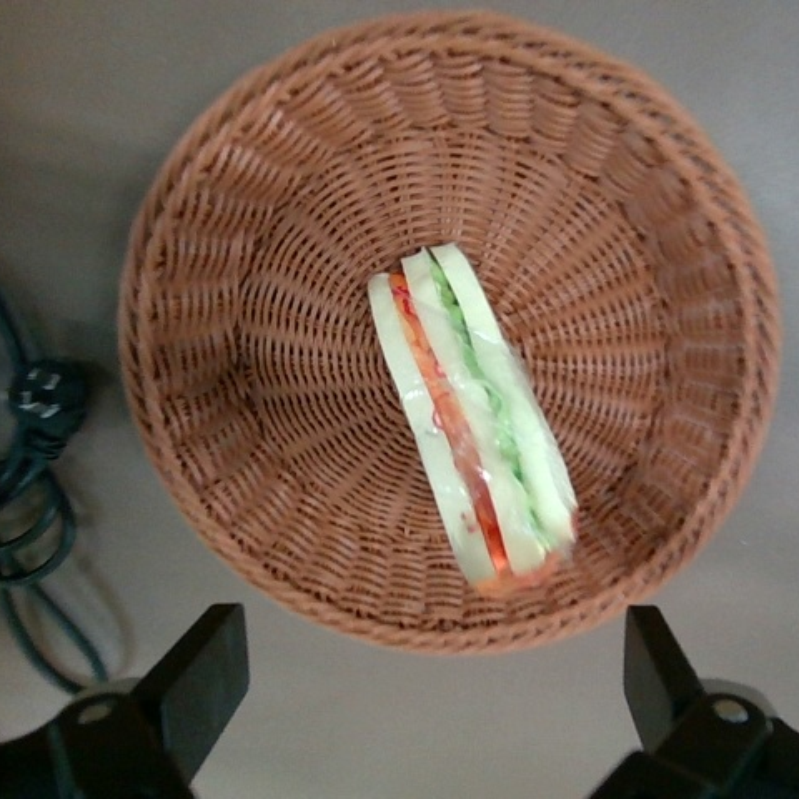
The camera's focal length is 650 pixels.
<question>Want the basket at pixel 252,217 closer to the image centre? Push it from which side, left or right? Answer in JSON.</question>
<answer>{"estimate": "left"}</answer>
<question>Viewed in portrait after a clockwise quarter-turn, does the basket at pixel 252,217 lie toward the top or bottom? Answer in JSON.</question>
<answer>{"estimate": "top"}</answer>
